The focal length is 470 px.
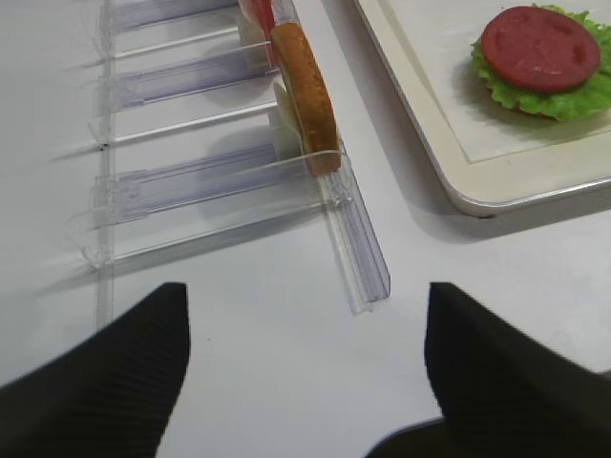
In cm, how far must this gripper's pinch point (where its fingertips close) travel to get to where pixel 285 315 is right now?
17.0

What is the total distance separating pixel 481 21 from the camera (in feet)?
1.341

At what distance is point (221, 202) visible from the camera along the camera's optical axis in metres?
0.337

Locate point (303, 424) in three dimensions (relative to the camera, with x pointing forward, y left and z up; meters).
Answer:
(0.252, 0.002, -0.116)

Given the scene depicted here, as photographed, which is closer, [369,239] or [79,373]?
[79,373]

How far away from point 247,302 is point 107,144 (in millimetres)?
188

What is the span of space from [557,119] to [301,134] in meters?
0.193

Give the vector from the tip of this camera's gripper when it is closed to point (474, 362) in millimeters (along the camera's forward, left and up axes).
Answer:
(-29, -32, -2)

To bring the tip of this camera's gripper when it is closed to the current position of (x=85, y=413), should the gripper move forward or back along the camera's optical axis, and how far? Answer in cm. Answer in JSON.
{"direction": "back", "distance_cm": 5.3}

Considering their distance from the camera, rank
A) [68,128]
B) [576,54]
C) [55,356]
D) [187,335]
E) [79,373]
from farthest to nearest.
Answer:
[68,128]
[576,54]
[55,356]
[187,335]
[79,373]

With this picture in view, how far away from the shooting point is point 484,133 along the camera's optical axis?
13.55 inches

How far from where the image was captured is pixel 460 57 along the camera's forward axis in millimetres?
388

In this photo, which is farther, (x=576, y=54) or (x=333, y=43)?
(x=333, y=43)

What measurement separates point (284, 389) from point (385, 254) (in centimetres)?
10.3

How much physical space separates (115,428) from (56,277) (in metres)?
0.276

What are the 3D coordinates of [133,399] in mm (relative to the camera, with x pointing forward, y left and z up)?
(87, 32, -35)

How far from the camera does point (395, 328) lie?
10.80 inches

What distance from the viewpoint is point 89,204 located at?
13.72 inches

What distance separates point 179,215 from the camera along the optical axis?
33.5 cm

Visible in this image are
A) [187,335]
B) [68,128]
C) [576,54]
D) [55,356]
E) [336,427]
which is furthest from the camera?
[68,128]

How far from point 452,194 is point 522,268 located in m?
0.062

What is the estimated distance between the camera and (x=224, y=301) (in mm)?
295

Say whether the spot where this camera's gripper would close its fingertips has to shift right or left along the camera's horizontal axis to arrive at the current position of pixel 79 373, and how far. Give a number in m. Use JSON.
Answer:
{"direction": "left", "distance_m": 0.037}

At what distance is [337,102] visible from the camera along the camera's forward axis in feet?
1.240

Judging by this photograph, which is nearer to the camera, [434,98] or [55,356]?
[55,356]

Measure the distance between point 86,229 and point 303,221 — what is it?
15.6cm

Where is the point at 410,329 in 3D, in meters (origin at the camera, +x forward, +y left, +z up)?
(0.273, -0.061, -0.071)
